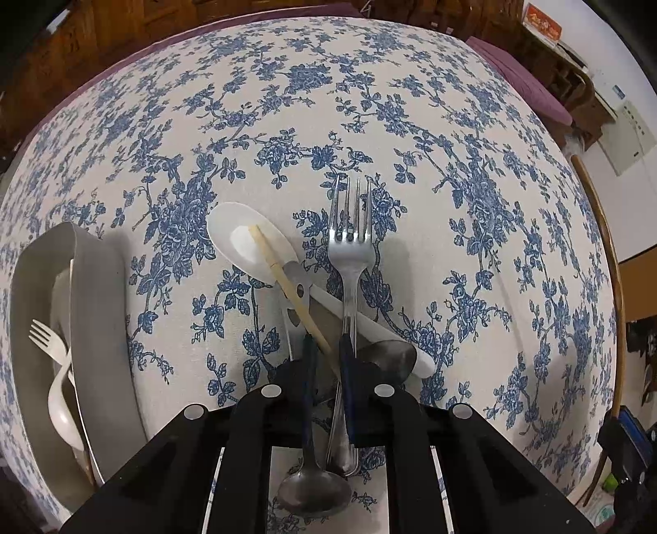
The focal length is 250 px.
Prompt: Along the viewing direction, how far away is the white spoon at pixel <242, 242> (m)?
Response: 0.137

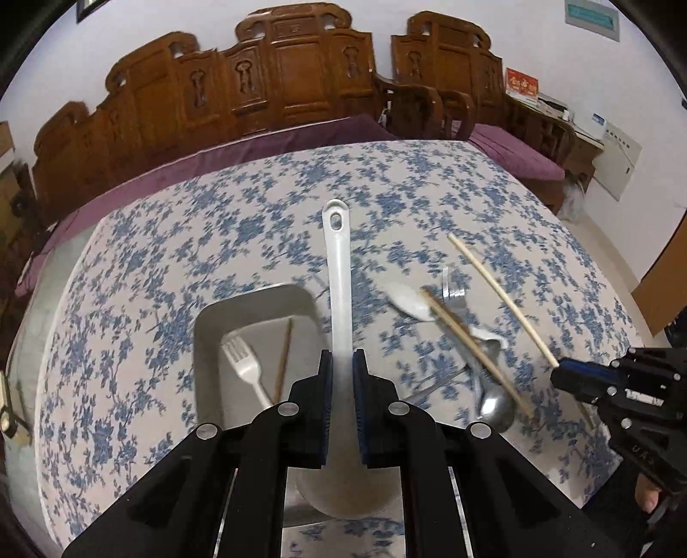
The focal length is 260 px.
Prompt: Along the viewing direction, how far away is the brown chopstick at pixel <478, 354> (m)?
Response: 0.241

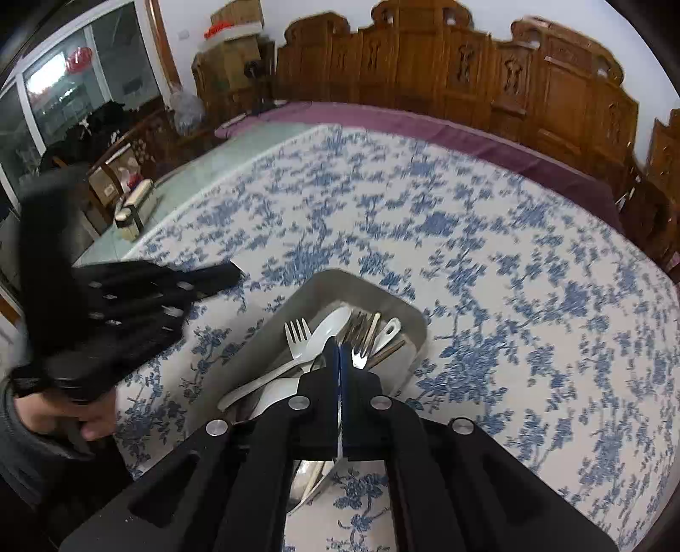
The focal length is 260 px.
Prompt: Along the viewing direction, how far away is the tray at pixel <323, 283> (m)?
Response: 0.260

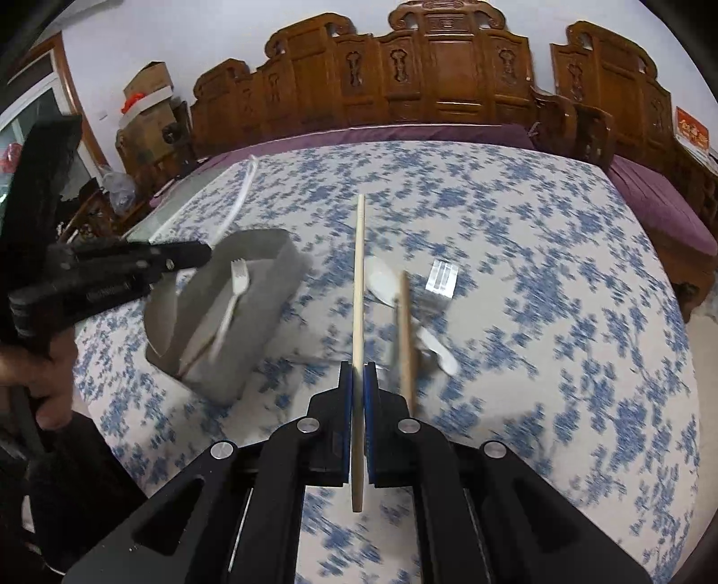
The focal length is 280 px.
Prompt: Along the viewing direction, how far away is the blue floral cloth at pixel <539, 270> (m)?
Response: 0.266

